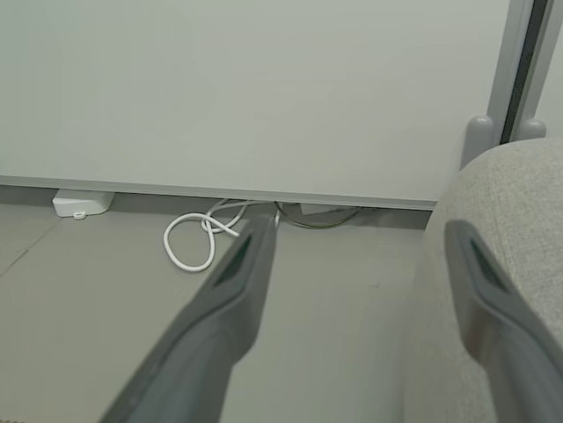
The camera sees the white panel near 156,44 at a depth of 0.66 metres.
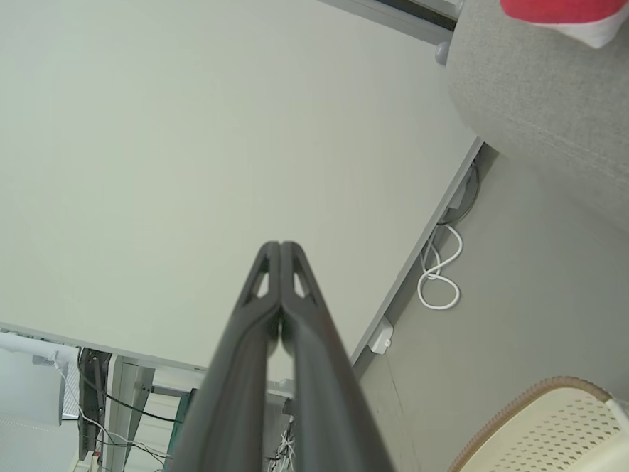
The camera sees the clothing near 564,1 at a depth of 0.17 metres.
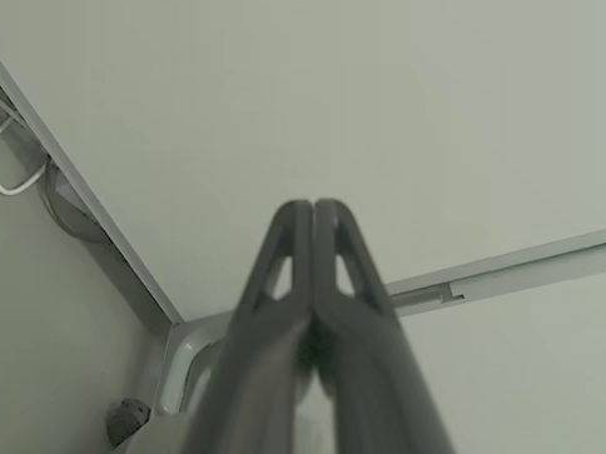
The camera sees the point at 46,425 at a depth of 0.76 metres.
